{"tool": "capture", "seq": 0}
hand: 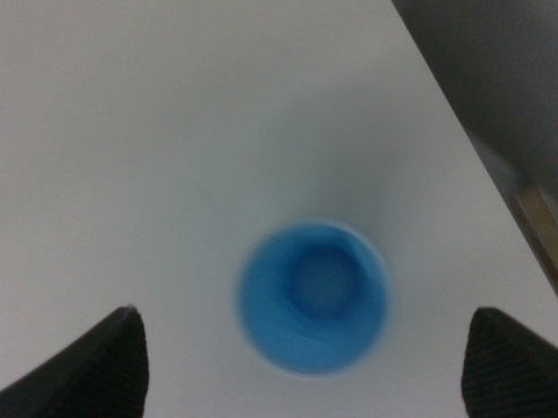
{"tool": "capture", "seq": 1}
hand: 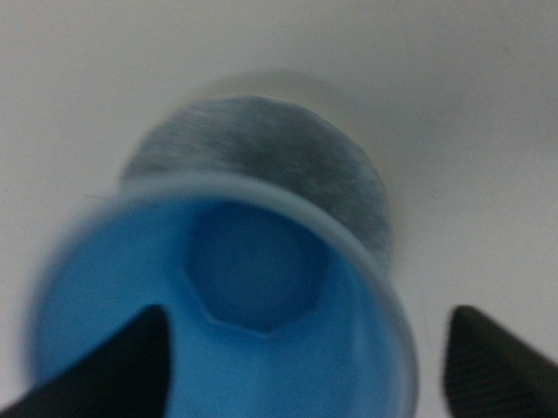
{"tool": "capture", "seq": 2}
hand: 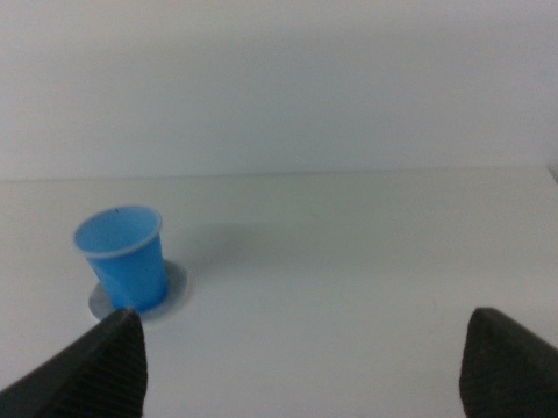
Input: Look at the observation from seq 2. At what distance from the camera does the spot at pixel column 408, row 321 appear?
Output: 0.422m
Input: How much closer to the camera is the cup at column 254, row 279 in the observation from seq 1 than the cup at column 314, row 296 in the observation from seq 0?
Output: 0.133m
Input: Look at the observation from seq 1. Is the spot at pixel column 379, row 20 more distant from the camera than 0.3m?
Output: no
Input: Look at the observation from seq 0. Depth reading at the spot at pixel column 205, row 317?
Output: 0.312m
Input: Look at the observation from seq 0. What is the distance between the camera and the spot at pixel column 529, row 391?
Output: 0.092m
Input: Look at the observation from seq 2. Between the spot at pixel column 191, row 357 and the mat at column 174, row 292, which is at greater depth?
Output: the mat at column 174, row 292
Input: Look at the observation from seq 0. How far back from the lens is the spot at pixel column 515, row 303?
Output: 0.289m
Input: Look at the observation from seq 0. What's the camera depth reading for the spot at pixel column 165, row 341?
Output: 0.314m
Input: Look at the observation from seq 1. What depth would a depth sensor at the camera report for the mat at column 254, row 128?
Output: 0.163m
